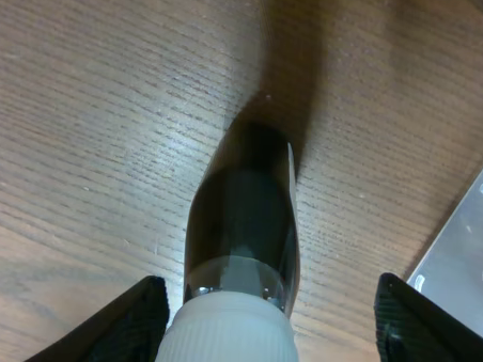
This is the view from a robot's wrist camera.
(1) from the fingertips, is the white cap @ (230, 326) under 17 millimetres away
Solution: no
